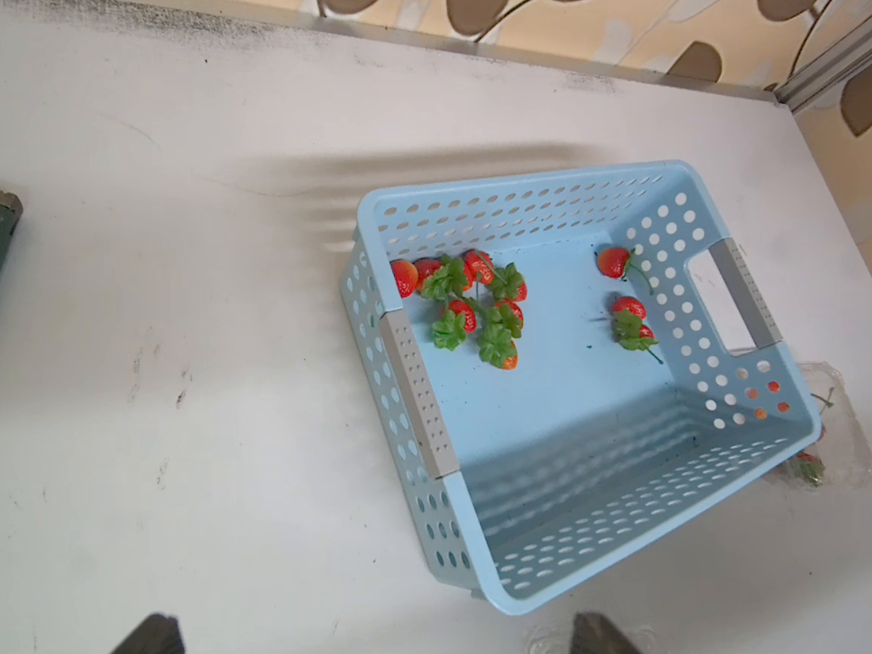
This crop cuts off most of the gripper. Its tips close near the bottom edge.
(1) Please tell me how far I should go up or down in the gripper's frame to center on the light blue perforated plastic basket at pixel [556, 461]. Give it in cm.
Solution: Move 13.8 cm down.
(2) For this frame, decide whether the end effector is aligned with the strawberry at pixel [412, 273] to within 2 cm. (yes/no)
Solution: No
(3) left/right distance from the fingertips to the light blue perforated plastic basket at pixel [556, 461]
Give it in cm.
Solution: Probably 12.8 cm to the right.
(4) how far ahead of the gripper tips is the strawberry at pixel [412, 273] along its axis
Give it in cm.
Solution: Estimated 26.7 cm.
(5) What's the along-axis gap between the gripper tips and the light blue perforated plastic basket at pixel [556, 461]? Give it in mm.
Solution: 224 mm from the fingertips.
